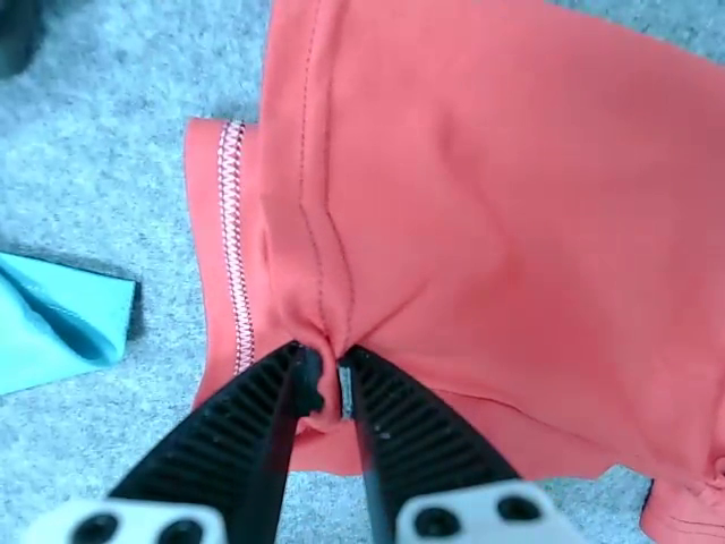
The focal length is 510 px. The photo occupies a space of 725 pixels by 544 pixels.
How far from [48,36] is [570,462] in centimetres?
21.9

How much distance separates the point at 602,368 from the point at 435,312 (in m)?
0.062

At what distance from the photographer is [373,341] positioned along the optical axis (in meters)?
0.159

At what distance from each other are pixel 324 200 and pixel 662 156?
0.096 meters

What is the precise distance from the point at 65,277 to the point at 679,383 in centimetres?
20.8

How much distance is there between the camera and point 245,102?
0.514 ft

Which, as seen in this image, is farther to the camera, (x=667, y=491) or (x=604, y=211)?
(x=667, y=491)

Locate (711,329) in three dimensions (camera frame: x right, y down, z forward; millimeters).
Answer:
(117, 20, 167)

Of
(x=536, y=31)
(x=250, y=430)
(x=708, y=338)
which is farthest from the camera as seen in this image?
(x=708, y=338)

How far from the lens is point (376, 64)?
5.48 inches

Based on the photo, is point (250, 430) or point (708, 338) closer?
point (250, 430)

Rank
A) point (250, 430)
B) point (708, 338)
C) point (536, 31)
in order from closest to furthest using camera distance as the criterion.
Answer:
point (250, 430) → point (536, 31) → point (708, 338)

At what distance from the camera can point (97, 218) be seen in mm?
170

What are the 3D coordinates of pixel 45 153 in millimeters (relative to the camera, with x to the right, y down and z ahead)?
(-94, -35, 161)

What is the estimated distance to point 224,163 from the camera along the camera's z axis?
14.5 centimetres

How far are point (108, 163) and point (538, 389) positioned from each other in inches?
6.15

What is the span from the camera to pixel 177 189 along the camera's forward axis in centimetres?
16.7

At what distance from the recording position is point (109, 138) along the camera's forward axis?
160 mm

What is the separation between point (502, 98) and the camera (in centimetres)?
14.0

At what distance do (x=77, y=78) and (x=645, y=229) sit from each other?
17.4 centimetres

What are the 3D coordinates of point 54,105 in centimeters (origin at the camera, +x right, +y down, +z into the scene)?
(-8.8, -4.8, 15.6)

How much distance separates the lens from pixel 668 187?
149 millimetres
